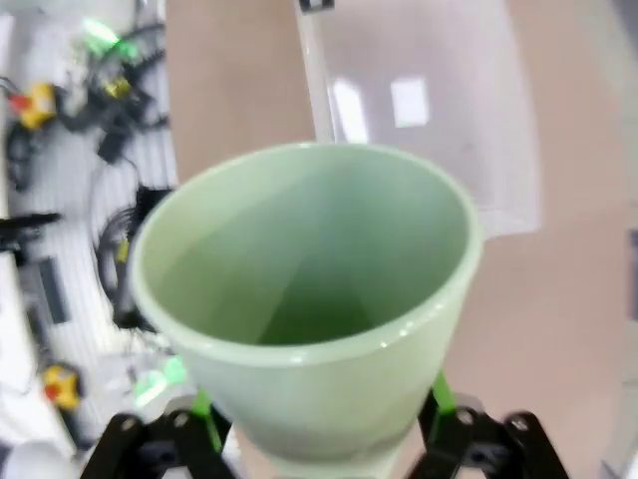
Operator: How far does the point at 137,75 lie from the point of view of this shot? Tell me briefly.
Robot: Looks like 54.1 centimeters.
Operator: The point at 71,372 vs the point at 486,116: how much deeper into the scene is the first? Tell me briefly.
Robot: About 25.9 centimeters further away.
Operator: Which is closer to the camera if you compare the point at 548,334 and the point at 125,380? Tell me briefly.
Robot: Going with the point at 548,334.
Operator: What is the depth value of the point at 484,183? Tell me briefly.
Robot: Around 38.6 centimeters.
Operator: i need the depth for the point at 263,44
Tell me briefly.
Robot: About 39.7 centimeters from the camera.
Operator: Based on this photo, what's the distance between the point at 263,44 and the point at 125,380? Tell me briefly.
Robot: Estimated: 63.4 centimeters.
